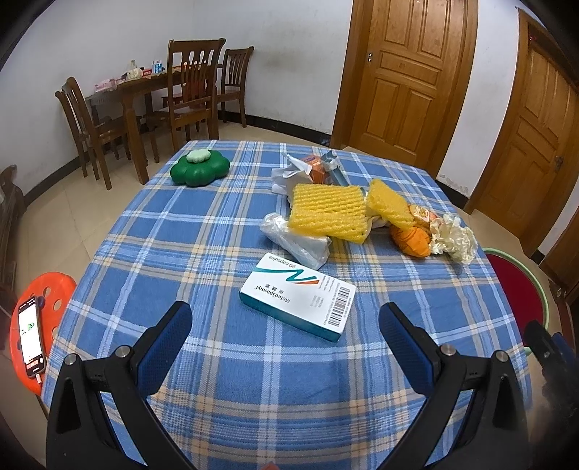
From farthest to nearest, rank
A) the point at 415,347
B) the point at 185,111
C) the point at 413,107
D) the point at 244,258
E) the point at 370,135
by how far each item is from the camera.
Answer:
the point at 370,135 > the point at 413,107 > the point at 185,111 > the point at 244,258 > the point at 415,347

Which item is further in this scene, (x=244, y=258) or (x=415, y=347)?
(x=244, y=258)

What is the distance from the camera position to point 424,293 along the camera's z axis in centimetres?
20.4

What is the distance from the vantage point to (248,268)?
0.21 meters

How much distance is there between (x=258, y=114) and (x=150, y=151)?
3.835ft

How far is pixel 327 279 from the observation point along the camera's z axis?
7.37 inches

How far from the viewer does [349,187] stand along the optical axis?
245mm

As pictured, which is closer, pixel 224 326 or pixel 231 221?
pixel 224 326

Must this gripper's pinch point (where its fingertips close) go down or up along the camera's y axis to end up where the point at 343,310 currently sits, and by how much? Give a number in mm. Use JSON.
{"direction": "down", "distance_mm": 22}

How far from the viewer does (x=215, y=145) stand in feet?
1.39

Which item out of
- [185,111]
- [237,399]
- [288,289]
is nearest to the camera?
[237,399]

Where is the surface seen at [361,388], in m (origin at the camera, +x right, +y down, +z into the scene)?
(0.058, 0.116, 0.137)

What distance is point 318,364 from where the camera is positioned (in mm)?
152

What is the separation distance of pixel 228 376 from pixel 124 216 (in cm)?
25.3

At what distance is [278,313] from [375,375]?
0.10 metres

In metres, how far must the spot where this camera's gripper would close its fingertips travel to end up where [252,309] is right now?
0.07

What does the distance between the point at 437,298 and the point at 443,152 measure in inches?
67.47

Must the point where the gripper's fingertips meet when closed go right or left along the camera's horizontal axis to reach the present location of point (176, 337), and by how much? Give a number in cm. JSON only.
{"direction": "left", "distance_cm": 5.0}

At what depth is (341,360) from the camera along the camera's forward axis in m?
0.15

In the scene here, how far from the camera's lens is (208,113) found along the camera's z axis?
4.336ft

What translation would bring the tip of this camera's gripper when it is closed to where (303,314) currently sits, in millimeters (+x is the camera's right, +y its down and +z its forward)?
(13, 23, 33)

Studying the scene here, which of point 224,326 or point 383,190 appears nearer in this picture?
point 224,326

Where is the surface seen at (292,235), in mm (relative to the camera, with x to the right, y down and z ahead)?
(5, -3, 213)

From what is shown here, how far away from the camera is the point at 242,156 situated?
392 millimetres

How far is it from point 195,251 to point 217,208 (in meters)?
0.07

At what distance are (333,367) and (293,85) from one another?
7.130 ft

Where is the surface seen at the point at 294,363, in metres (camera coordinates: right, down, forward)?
(0.006, 0.096, 0.152)
